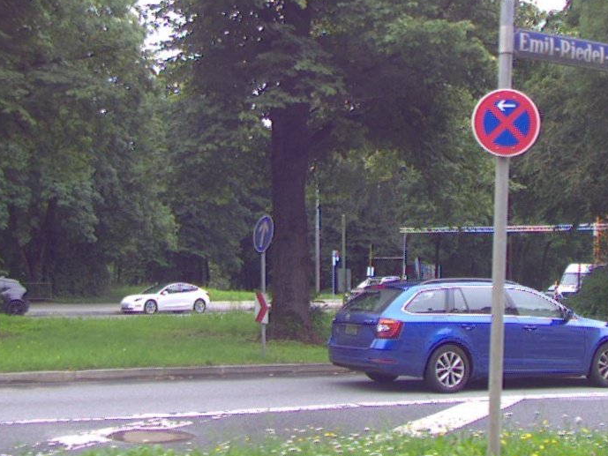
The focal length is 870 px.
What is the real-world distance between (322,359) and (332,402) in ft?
5.46

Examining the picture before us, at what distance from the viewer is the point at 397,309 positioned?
1138 centimetres

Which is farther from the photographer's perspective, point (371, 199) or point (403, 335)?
point (371, 199)

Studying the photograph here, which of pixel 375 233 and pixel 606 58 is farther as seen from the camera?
pixel 375 233

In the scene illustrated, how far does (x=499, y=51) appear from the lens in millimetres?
5675

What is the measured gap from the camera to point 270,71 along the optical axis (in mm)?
14874

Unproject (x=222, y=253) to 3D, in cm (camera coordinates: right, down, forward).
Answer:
(-748, 227, 7860)

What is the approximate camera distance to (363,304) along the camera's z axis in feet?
36.8

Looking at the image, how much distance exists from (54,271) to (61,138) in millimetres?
29108

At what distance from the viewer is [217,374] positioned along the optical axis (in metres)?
12.4

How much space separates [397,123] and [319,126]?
1822 mm

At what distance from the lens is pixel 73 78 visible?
16.2 meters

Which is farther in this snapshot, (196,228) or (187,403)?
(196,228)

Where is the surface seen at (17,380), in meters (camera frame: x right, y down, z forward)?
(-4.00, 2.05, 11.69)

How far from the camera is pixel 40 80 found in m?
17.2

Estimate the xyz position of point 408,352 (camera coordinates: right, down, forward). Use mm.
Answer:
(1295, 1535, 11270)

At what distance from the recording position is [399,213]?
69800 millimetres

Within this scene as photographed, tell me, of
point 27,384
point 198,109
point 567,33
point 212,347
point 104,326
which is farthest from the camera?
point 104,326

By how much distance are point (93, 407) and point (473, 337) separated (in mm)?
5193

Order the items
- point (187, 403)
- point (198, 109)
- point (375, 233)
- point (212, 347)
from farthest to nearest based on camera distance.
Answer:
point (375, 233)
point (198, 109)
point (212, 347)
point (187, 403)

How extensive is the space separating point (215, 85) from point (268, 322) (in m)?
5.54

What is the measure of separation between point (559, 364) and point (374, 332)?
3030mm

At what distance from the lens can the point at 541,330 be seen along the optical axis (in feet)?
40.3
